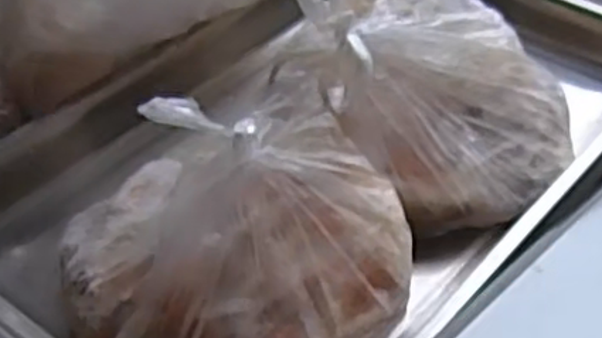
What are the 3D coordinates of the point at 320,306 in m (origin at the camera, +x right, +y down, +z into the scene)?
(0.013, 0.087, 0.556)

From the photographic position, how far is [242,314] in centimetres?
55.6

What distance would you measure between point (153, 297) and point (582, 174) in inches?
12.87

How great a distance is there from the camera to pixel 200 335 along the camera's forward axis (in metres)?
0.548

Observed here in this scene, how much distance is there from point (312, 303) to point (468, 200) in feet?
0.550

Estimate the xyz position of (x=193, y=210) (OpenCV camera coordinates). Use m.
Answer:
(-0.067, 0.026, 0.562)

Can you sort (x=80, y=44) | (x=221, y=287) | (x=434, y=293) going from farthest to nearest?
(x=80, y=44)
(x=434, y=293)
(x=221, y=287)

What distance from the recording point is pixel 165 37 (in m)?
0.788

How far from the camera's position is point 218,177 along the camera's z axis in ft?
1.842

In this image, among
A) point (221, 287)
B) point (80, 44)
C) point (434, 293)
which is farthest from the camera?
point (80, 44)

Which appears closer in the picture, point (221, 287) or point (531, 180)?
point (221, 287)

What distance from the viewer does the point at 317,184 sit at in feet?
1.898

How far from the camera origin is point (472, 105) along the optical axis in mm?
693

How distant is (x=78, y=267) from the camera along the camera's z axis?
0.602m

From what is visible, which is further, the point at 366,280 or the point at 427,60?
the point at 427,60

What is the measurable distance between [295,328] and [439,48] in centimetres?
26.3

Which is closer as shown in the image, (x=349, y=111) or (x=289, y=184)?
(x=289, y=184)

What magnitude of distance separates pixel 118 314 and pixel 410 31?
303 millimetres

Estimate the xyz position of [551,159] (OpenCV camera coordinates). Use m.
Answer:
(0.197, -0.008, 0.677)

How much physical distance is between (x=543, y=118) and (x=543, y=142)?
0.022 meters

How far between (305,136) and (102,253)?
0.159 m

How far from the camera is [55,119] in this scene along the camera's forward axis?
2.528ft

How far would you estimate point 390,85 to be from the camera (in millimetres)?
677
